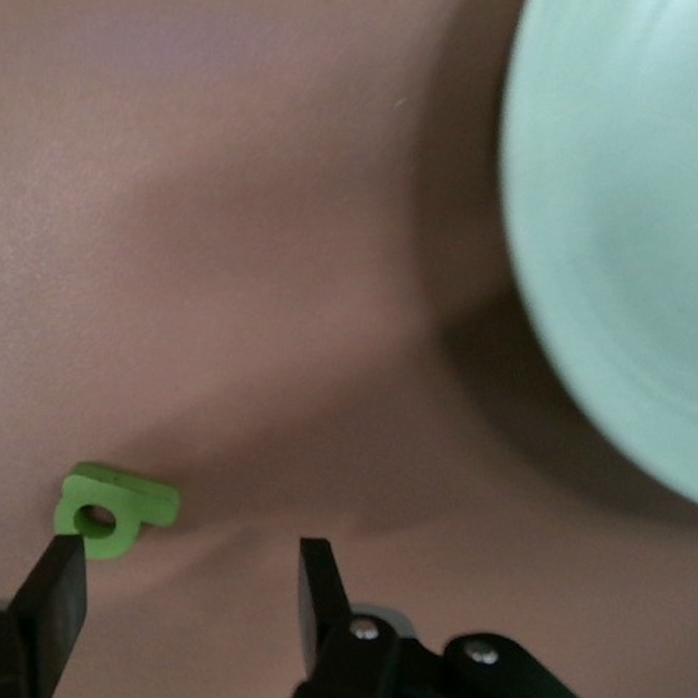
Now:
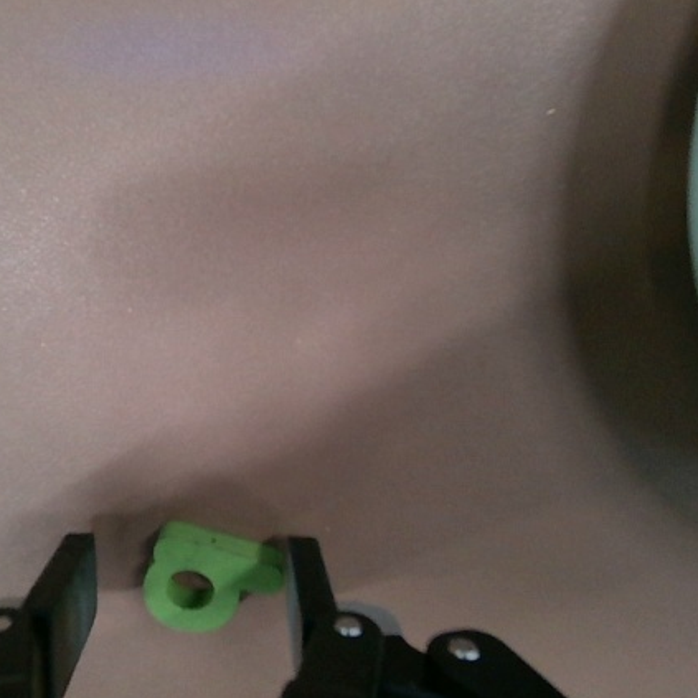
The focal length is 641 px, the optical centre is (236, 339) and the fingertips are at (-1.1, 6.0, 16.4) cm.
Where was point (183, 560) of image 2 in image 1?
[89, 495]
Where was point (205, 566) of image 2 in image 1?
[107, 501]
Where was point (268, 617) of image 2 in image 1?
[167, 548]
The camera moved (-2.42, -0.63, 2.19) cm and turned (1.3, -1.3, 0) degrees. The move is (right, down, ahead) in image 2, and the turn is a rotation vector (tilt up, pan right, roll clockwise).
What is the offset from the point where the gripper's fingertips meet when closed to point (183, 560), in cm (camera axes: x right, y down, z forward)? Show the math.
In image 1: (89, 495)
Lens distortion: small
With the camera's turn undone = (89, 495) rotated by (-1.3, 1.3, 0) degrees = (103, 510)
Parallax in x = 103 - 183 = -80 px
Pixels from centre = 103 - 236 = -133 px
Depth = (focal length × move right - pixels from centre × move ahead) / parallax = (641 × (-2.42) - (-133) × 2.19) / (-80) = (-1551.22 - (-291.27)) / (-80) = -1259.95 / (-80) = 15.7 cm
Right of the camera = (x - centre x) × depth / focal length = (183 - 236) × 15.7 / 641 = -1.3 cm
Down from the camera = (y - centre y) × depth / focal length = (560 - 339) × 15.7 / 641 = 5.4 cm
Offset = (right, down, depth) - fingertips = (-1.3, 5.4, 15.7) - (-1.1, 6.0, 16.4) = (-0.2, -0.6, -0.7) cm
Between the fingers? yes
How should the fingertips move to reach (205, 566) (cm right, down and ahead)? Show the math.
In image 1: (107, 501)
Lens distortion: small
With the camera's turn undone = (107, 501) rotated by (-1.3, 1.3, 0) degrees = (121, 516)
Parallax in x = 121 - 205 = -84 px
Pixels from centre = 121 - 236 = -115 px
Depth = (focal length × move right - pixels from centre × move ahead) / parallax = (641 × (-2.42) - (-115) × 2.19) / (-84) = (-1551.22 - (-251.85)) / (-84) = -1299.37 / (-84) = 15.5 cm
Right of the camera = (x - centre x) × depth / focal length = (205 - 236) × 15.5 / 641 = -0.7 cm
Down from the camera = (y - centre y) × depth / focal length = (566 - 339) × 15.5 / 641 = 5.5 cm
Offset = (right, down, depth) - fingertips = (-0.7, 5.5, 15.5) - (-1.1, 6.0, 16.4) = (0.4, -0.5, -0.9) cm
Between the fingers? yes
